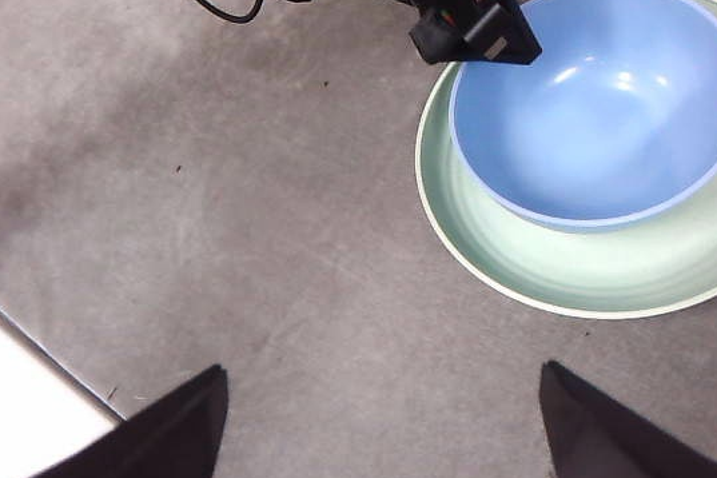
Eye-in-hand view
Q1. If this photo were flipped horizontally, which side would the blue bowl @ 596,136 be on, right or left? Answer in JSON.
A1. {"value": "left"}

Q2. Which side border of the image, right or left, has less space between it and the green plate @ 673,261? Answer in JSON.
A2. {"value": "right"}

